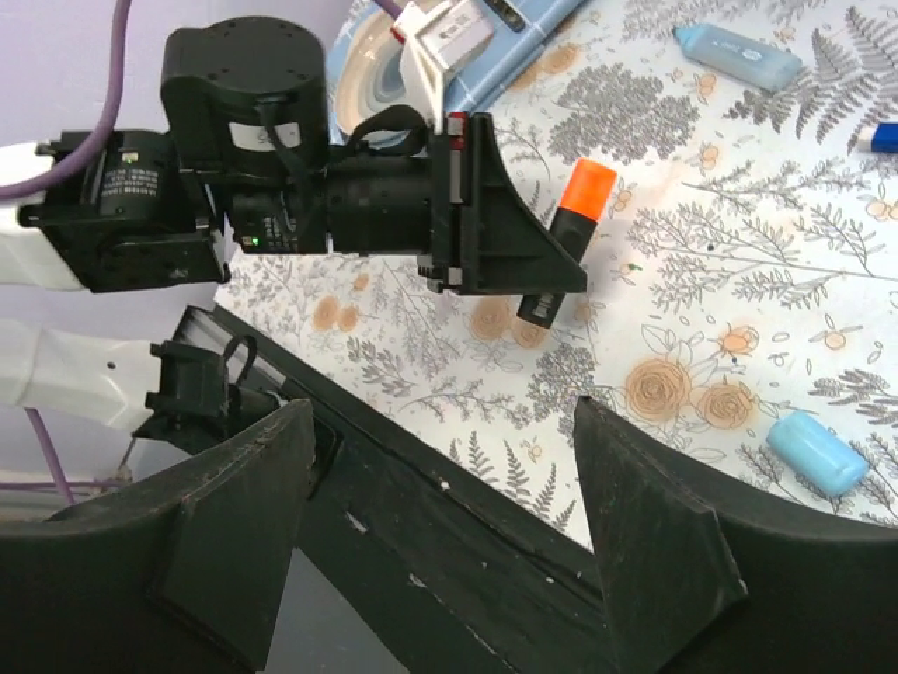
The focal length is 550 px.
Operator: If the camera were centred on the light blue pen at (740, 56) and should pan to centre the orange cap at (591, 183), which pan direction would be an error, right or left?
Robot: right
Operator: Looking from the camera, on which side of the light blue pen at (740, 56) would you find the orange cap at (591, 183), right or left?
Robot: left
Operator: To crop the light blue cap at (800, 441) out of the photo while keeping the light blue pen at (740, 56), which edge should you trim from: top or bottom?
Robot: bottom
